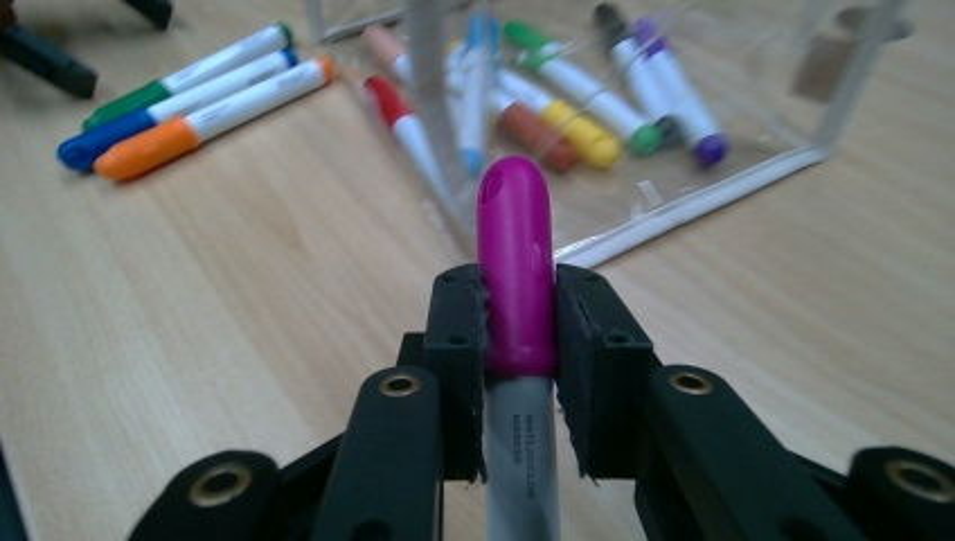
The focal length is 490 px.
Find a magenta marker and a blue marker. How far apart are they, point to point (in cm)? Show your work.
Magenta marker: at (514, 258), depth: about 9.9 cm
Blue marker: at (82, 149), depth: about 24.1 cm
Offset across the image: about 21.1 cm
Depth offset = 24.1 - 9.9 = 14.2 cm
Total distance = sqrt(offset across the image^2 + depth offset^2) = sqrt(21.1^2 + 14.2^2) = 25.4 cm
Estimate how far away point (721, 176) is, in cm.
24.2
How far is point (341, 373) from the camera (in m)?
0.183
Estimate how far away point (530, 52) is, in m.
0.293
